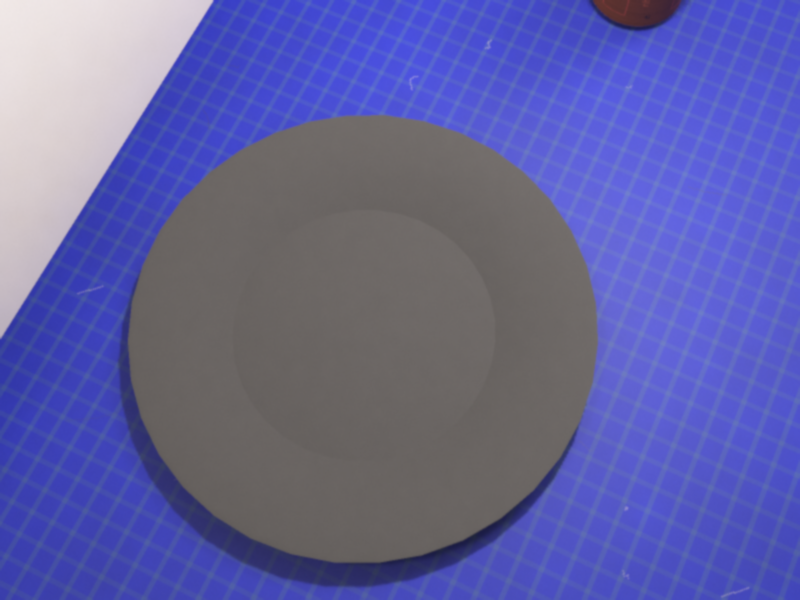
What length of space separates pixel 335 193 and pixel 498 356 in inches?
4.83

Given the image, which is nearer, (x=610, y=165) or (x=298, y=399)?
(x=298, y=399)

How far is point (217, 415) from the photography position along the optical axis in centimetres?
50.8

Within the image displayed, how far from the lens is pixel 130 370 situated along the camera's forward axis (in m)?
0.510

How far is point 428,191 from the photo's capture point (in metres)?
0.546

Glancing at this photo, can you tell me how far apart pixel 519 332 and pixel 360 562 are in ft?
0.451

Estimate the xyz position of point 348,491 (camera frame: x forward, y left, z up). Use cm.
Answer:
(49.4, 2.5, -9.1)

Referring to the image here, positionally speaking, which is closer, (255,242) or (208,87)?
(255,242)

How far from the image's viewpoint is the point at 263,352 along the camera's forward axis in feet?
1.721

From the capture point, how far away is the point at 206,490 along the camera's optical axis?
490 mm

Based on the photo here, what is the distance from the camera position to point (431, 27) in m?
0.590

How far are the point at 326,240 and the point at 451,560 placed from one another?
175mm

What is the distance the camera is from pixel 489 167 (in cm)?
54.2

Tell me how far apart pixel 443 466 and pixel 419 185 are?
0.489 ft

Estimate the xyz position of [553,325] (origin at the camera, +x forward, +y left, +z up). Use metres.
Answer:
(0.516, -0.076, -0.013)

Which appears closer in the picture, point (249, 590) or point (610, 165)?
point (249, 590)

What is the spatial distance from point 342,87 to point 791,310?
0.877ft

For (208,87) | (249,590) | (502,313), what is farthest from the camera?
(208,87)

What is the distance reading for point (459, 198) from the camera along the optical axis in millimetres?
543

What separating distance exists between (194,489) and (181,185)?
0.555ft

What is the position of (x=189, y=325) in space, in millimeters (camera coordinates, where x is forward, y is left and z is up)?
(523, 106, -13)

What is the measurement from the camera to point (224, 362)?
20.53 inches

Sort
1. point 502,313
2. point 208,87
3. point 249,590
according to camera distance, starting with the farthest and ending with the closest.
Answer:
point 208,87, point 502,313, point 249,590
